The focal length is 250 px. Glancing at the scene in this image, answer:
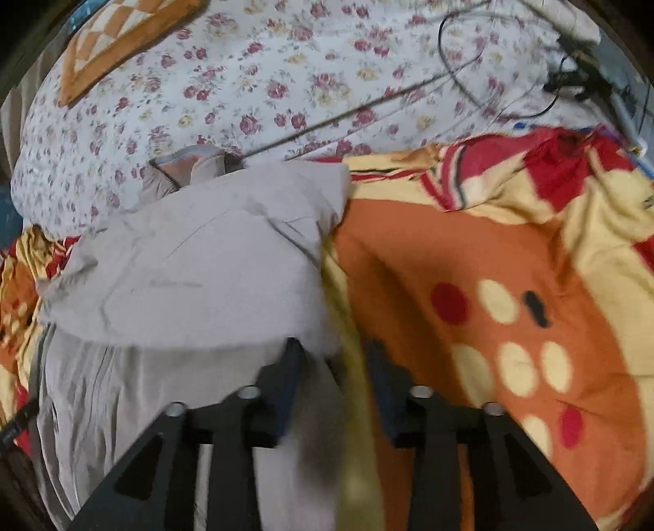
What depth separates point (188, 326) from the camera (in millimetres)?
126

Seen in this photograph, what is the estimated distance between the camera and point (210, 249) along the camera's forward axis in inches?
6.30

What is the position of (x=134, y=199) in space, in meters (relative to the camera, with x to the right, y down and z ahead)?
(-0.332, -0.134, 0.311)

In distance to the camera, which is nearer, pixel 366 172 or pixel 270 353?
pixel 270 353

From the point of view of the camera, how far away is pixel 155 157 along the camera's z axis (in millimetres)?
280

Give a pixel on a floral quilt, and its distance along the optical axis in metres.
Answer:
(285,82), 0.251 metres

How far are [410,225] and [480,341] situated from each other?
117 millimetres

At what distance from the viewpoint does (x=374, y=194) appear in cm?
25.2

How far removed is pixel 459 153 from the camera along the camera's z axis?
0.239 meters

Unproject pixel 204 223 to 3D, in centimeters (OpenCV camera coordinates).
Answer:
(-10.5, -4.6, 18.5)

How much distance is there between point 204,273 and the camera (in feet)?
0.480

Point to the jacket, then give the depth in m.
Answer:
(225, 286), 0.135 m

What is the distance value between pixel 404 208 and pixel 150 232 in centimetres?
26.0

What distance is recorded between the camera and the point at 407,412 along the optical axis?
0.241 feet

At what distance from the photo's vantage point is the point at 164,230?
7.95 inches

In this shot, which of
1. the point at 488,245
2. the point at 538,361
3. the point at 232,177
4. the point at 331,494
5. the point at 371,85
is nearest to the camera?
the point at 331,494

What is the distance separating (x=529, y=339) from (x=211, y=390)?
20.5 centimetres

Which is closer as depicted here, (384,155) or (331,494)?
(331,494)

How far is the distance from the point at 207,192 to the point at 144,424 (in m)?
0.204
